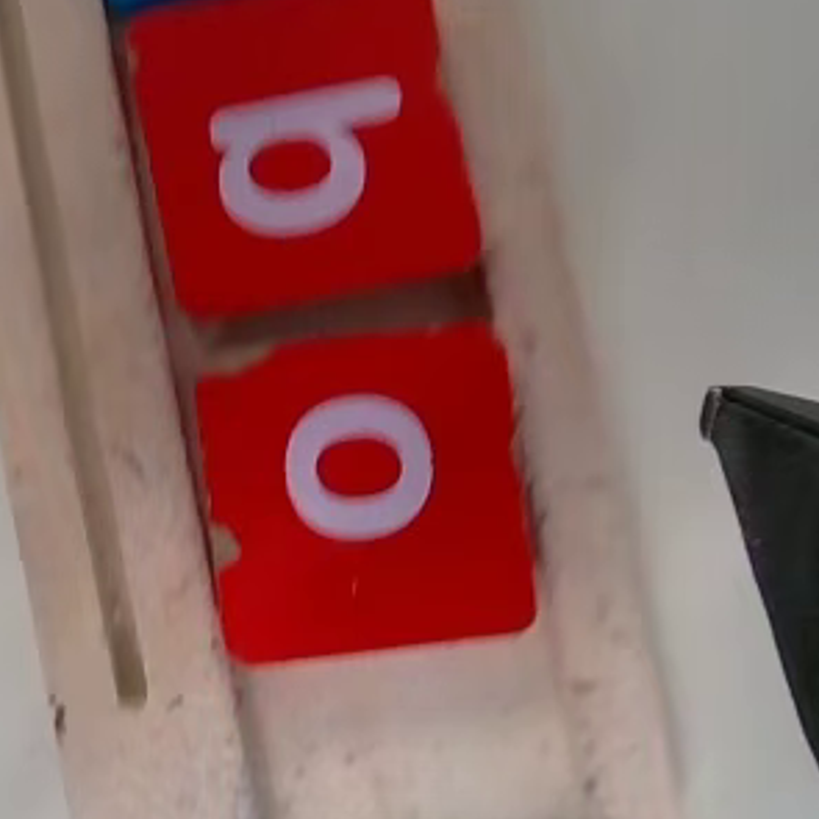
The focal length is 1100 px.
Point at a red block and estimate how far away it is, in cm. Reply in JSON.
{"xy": [362, 478], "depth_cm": 11.3}
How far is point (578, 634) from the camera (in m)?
0.12
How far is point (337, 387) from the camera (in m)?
0.11
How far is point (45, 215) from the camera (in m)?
0.12
